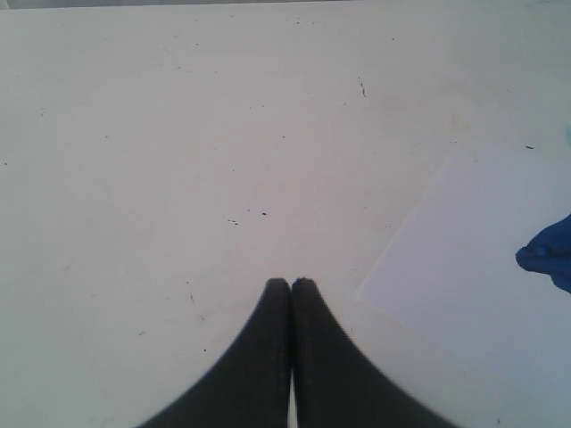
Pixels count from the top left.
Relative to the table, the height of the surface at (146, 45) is 0.000 metres.
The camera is 0.234 metres above the table.
